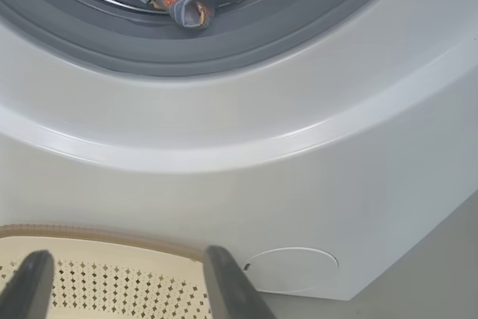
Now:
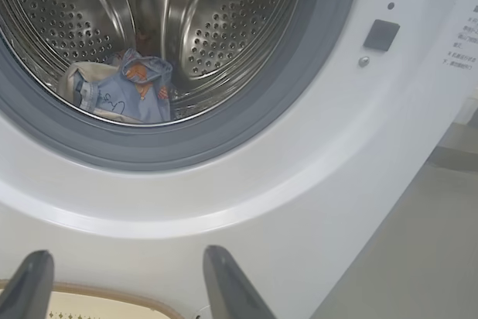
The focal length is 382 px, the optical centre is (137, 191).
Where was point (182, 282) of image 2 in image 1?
[233, 224]
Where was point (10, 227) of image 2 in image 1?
[11, 162]
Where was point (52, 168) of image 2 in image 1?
[56, 80]
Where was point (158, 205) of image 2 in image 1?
[205, 128]
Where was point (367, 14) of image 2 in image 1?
out of view
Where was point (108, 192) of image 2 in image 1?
[136, 112]
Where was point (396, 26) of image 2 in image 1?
out of view
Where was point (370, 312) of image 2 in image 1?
[451, 253]
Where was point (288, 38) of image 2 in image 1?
out of view
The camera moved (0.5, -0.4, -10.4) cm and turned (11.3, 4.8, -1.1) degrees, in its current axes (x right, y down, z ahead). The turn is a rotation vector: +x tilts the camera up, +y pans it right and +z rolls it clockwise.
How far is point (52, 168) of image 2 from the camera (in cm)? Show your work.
Match in image 1: (56, 80)
Lens distortion: small
Without the rotation = (56, 80) rotated by (-11.3, -4.8, 1.1) degrees = (27, 155)
Disparity in x = 27 - 52 = -25 px
Pixels from centre = 27 - 137 = -110 px
Depth = (focal length * move right - pixels from centre * move ahead) / disparity = (382 * 0.5 - (-110) * (-10.4)) / (-25) = (191 - 1144) / (-25) = -953 / (-25) = 38.1 cm
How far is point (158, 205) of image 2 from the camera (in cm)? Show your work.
Match in image 1: (205, 128)
Lens distortion: small
Without the rotation = (205, 128) rotated by (-11.3, -4.8, 1.1) degrees = (172, 205)
Disparity in x = 172 - 158 = 14 px
Pixels from centre = 172 - 137 = 35 px
Depth = (focal length * move right - pixels from centre * move ahead) / disparity = (382 * 0.5 - 35 * (-10.4)) / 14 = (191 - (-364)) / 14 = 555 / 14 = 39.6 cm
